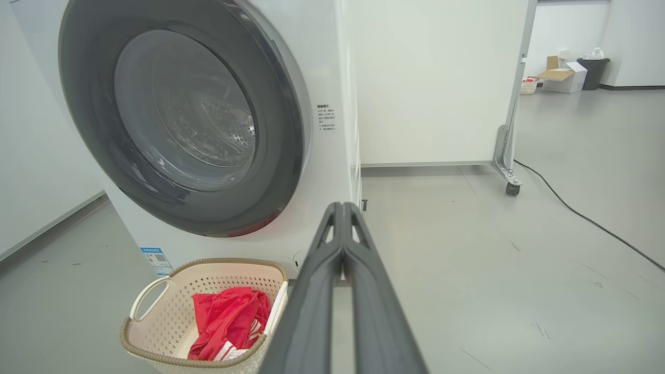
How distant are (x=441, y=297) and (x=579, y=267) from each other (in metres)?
0.352

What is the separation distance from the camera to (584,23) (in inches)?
90.01

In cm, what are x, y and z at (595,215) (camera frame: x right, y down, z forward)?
(79.1, 2.3, 73.6)

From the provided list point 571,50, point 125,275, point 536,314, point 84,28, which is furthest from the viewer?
point 571,50

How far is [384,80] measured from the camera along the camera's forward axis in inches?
34.97

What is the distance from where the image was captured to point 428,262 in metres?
0.665

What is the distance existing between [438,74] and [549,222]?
1.917ft

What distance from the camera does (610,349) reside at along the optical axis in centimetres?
42.5

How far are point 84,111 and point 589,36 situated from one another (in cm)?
381.2

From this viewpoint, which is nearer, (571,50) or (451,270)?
(451,270)

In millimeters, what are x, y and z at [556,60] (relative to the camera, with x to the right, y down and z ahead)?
(2228, -1470, 2433)

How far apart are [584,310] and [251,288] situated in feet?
2.264

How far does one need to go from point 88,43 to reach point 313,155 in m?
0.398

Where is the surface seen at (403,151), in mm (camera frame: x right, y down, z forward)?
(279, -223, 1007)

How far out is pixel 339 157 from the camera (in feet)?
1.487

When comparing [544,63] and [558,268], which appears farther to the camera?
[544,63]

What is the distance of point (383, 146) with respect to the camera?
3.300 feet

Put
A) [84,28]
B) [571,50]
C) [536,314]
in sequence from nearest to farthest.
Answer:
[84,28] < [536,314] < [571,50]

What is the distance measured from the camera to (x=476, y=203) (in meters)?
0.868

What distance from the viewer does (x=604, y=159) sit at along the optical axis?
3.433ft

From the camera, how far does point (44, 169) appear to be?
2.901 feet

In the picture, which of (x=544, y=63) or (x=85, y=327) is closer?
(x=85, y=327)

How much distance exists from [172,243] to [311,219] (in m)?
0.348
